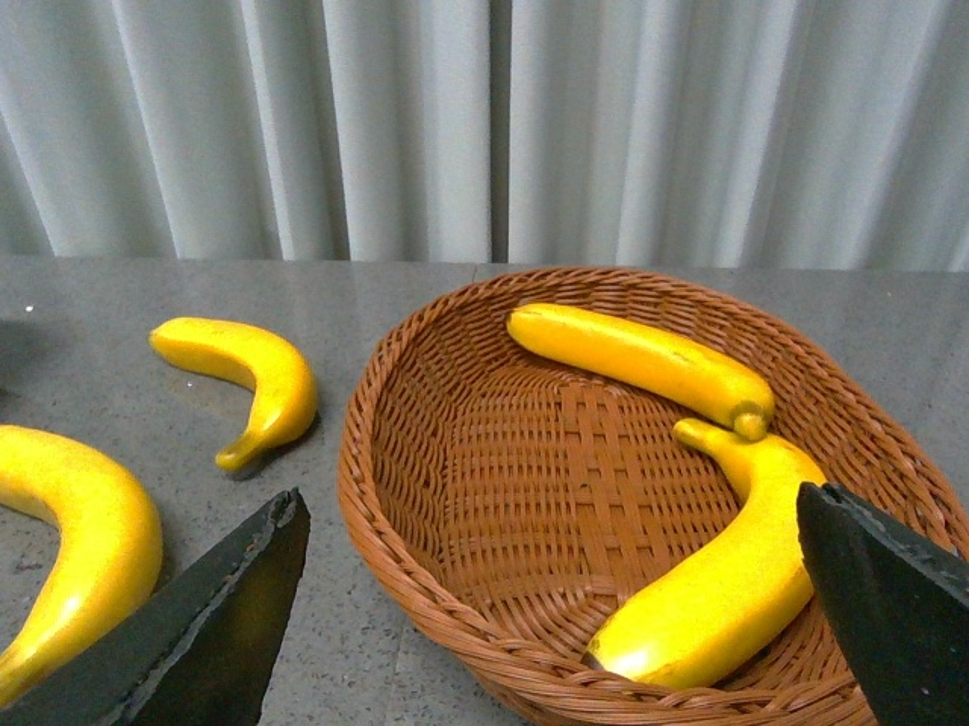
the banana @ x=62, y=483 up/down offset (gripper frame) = 0.123 meters down.
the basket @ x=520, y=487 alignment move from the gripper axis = 0.010 meters to the right, 0.148 meters down.
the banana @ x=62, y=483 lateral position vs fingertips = 0.213 meters to the left.
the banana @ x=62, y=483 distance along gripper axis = 0.147 meters.
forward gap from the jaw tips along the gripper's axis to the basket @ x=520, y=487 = 0.174 meters.
